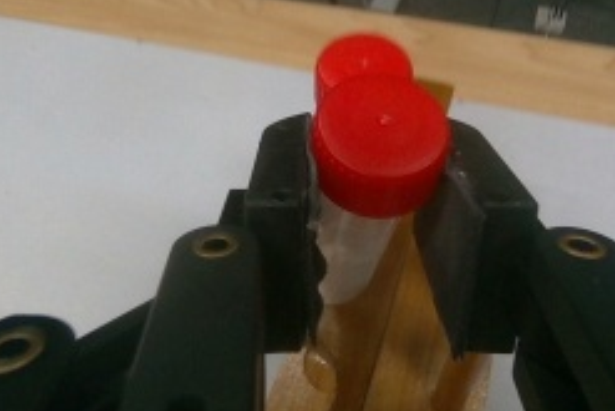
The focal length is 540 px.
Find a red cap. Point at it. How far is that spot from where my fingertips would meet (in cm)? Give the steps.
Where the fingertips would meet: pixel (355, 165), depth ≈ 11.2 cm
Red cap: pixel (382, 128), depth ≈ 8.1 cm
Forward = object depth − fingertip depth = 8.1 − 11.2 = -3.1 cm
Right of the fingertips ≈ 0.1 cm
Down from the fingertips ≈ -0.7 cm
Distance = √(forward² + right² + down²) = √((-3.1)² + 0.1² + (-0.7)²) = 3.2 cm
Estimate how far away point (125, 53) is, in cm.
33.7
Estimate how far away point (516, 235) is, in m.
0.073
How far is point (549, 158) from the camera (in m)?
0.265
